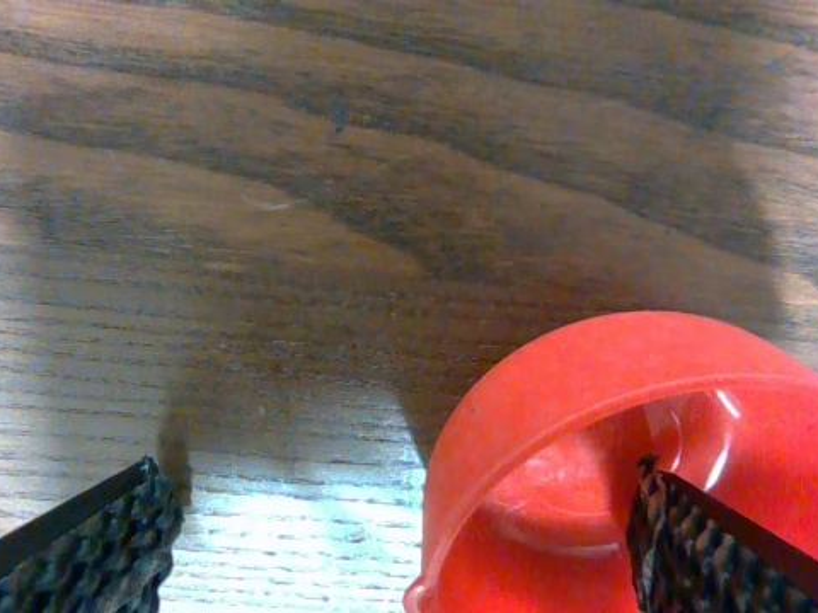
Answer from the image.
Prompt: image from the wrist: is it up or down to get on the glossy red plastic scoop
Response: up

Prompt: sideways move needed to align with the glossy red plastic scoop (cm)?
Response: right: 6.2 centimeters

